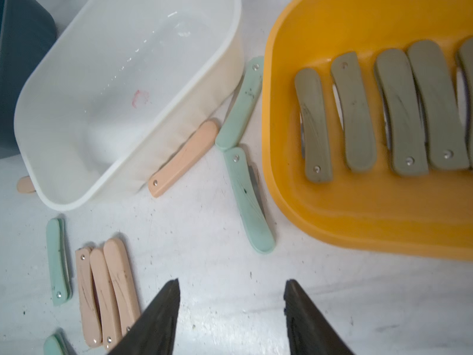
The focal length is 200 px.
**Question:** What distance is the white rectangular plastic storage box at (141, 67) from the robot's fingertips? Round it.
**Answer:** 27 cm.

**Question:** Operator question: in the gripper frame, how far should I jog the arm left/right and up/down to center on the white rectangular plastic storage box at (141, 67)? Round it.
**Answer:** 12 cm left, 9 cm up.

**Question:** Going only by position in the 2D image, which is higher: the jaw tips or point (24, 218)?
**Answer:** Point (24, 218).

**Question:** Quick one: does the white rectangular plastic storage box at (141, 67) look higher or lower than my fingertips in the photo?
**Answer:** Higher.

